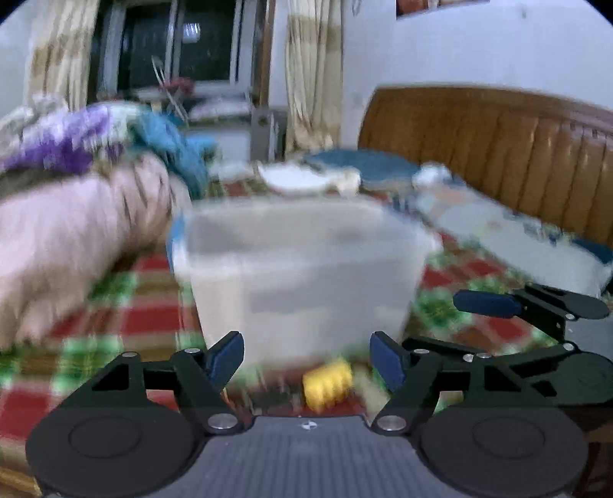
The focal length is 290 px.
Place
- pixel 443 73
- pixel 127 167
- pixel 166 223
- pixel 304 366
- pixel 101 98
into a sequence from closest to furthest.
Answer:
1. pixel 304 366
2. pixel 127 167
3. pixel 166 223
4. pixel 443 73
5. pixel 101 98

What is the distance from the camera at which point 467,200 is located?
76.1cm

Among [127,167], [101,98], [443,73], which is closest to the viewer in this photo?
[127,167]

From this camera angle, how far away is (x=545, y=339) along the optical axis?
1.059 ft

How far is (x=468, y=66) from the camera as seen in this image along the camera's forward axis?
0.87m

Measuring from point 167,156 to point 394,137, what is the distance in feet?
3.98

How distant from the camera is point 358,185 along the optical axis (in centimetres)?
96.7

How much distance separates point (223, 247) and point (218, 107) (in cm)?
202.5

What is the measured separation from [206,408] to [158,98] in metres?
2.68

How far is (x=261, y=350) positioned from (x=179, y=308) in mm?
163

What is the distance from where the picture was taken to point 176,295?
0.39 meters

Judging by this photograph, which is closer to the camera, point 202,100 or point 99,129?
point 99,129

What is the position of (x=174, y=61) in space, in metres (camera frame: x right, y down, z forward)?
(-1.173, -1.889, 1.831)

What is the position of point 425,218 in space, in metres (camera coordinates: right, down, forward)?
(0.349, -0.158, 0.774)

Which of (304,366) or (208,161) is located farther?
(208,161)

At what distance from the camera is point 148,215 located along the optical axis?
18.52 inches

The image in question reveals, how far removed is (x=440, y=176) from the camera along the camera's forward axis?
0.93 meters

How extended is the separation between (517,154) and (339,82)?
62.31 inches

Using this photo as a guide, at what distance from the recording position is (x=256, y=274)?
0.23 m

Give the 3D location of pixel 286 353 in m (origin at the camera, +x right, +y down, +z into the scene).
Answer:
(-0.020, 0.085, 0.289)

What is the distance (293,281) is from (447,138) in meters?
1.17

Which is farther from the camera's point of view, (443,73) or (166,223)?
(443,73)

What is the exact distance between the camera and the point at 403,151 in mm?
1288
